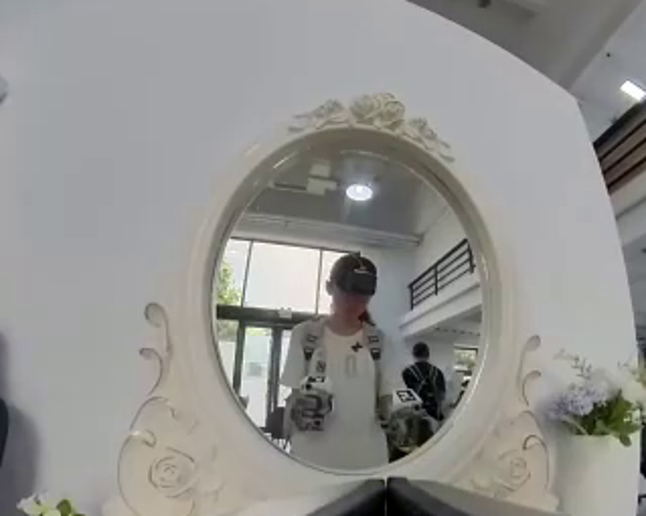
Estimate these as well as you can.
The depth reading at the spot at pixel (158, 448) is 338 millimeters.
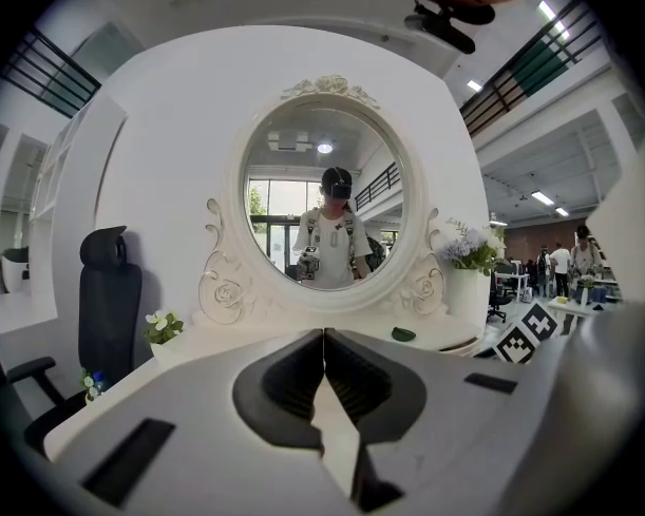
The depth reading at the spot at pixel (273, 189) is 378 millimeters.
